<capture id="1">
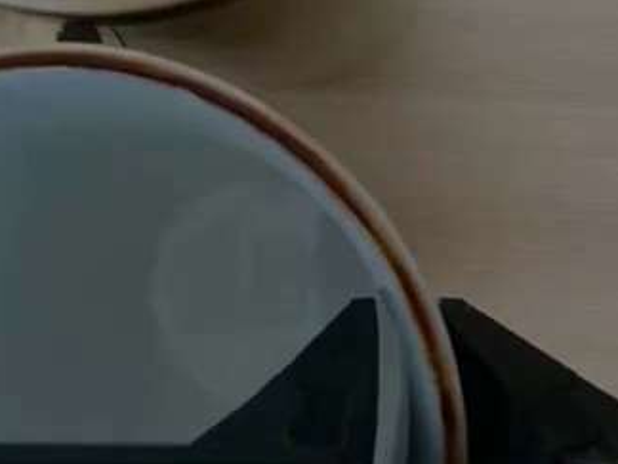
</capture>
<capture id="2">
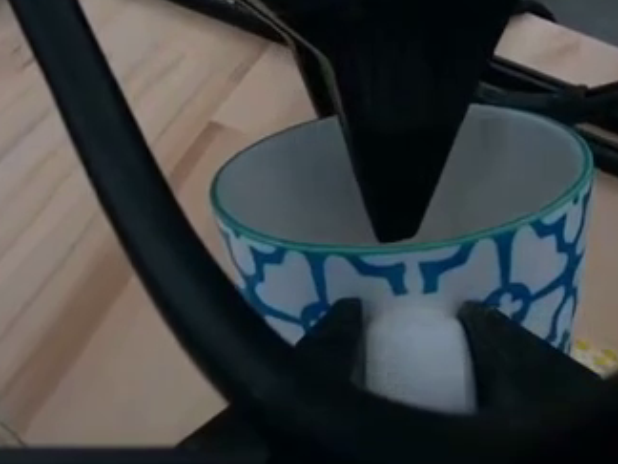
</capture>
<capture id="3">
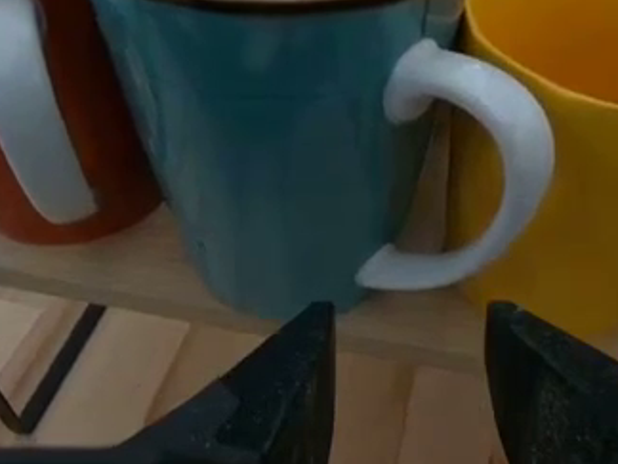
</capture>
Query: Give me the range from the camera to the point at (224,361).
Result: 35.6 cm
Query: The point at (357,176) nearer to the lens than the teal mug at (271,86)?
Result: no
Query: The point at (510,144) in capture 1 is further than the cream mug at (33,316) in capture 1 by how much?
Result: 3.6 cm
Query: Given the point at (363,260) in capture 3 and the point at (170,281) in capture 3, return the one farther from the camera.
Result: the point at (170,281) in capture 3
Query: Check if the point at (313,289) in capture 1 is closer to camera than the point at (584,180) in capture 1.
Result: yes
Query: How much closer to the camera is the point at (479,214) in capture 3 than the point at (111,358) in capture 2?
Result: 22.8 cm
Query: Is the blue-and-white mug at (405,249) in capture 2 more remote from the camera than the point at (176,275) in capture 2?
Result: yes
